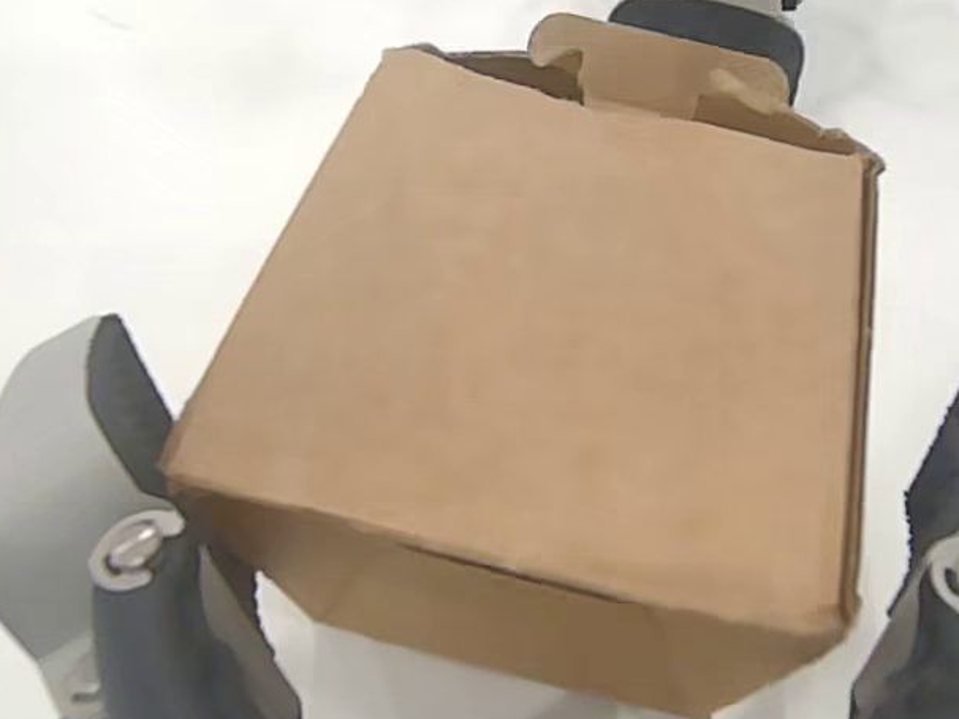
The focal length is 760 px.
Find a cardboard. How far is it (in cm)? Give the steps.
Pixel: (529, 403)
Edge pixels: (263, 270), (860, 424)
Apparent size = sqrt((860 - 263)**2 + (424 - 270)**2) = 617 px
Real size ~ 8.5 cm
Depth = focal length * real size / apparent size = 760 * 8.5 / 617 = 10.5 cm
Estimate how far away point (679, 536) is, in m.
0.09
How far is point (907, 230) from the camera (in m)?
0.22
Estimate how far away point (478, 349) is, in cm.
10.3
